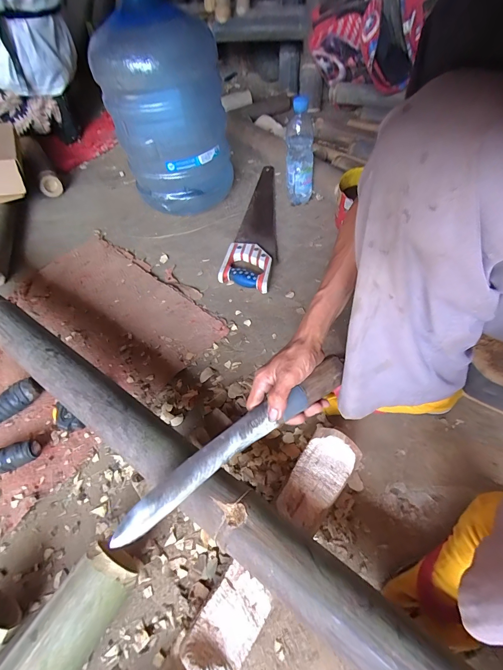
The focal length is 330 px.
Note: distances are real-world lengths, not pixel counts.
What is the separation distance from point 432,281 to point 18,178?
3.405 feet

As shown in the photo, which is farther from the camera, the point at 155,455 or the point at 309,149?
the point at 309,149

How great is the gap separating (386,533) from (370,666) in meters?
0.17

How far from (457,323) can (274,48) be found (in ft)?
4.49

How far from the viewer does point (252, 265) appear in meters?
0.74

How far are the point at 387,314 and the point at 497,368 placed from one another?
12.12 inches

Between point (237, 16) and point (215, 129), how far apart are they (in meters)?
0.45

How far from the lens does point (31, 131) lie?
1.11 metres

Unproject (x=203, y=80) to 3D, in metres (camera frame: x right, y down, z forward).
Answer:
(-0.100, -0.527, 0.685)

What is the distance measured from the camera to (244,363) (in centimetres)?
61.0

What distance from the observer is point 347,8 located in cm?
81.9

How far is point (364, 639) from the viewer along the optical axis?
1.010 ft

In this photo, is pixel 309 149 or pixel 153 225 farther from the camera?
pixel 153 225

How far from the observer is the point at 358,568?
42.8 cm

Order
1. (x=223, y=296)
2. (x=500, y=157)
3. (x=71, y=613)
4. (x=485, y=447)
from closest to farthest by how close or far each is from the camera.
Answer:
(x=500, y=157), (x=71, y=613), (x=485, y=447), (x=223, y=296)

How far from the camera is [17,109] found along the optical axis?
1060mm

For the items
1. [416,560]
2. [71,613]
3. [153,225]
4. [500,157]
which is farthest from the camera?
[153,225]

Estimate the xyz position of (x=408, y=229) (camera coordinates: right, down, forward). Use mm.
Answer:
(97, -66, 206)

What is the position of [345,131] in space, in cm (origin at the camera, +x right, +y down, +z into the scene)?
(26.5, -57.0, 92.7)

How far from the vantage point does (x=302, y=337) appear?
0.40 meters

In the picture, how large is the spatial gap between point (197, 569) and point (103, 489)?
0.18m

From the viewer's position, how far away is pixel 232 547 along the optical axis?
0.36m

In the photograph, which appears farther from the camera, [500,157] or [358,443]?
[358,443]
